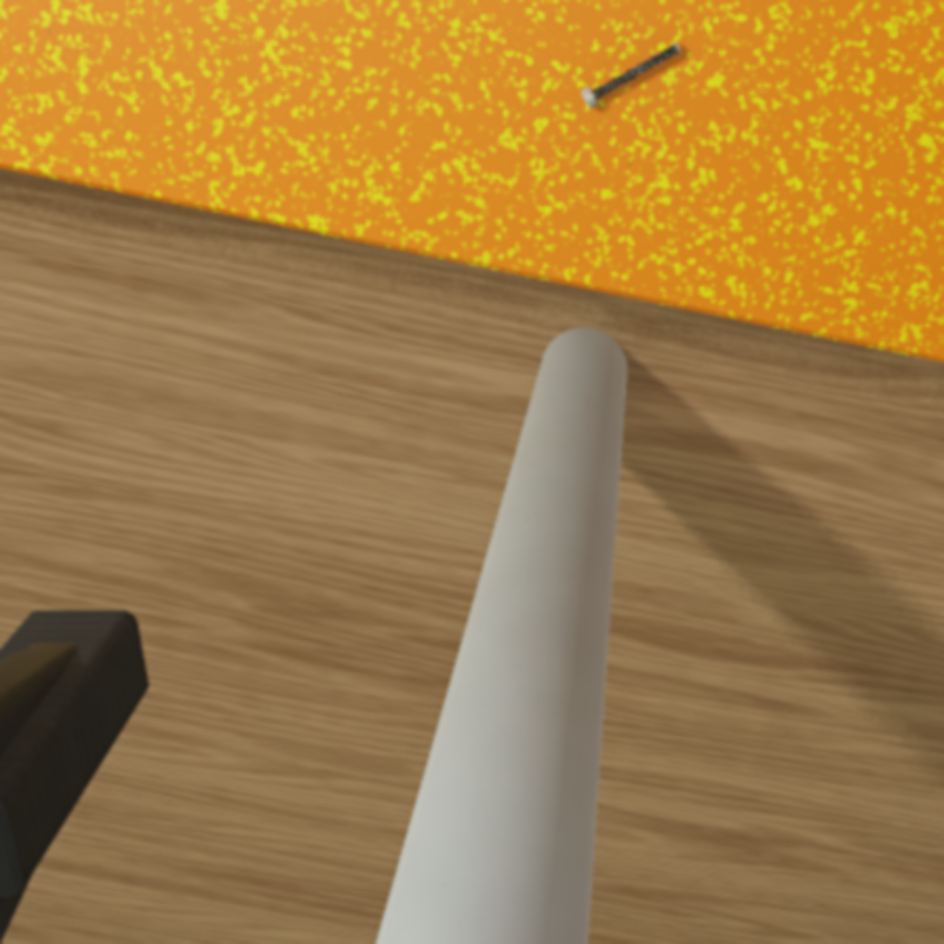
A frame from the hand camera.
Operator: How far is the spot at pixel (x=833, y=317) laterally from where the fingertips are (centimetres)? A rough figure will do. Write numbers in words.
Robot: right: six centimetres
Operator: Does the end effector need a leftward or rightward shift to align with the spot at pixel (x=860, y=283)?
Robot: right
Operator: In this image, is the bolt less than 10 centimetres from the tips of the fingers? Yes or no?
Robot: no
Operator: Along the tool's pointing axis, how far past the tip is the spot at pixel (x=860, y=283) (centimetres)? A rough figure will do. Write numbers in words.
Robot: thirty centimetres
